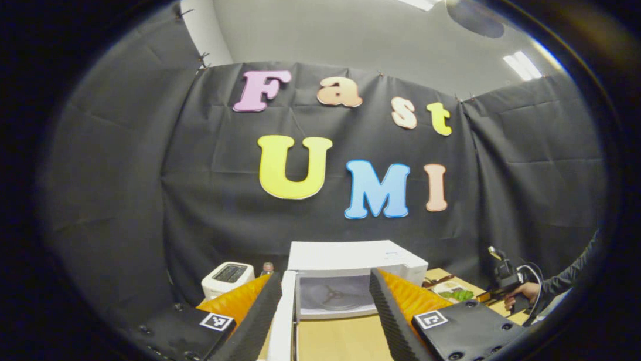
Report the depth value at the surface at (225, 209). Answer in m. 0.756 m
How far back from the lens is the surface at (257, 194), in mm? 805 mm
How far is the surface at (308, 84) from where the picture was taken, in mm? 982 mm
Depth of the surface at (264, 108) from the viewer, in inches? 35.6 in
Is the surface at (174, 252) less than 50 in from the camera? yes
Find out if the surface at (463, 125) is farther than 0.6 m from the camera yes
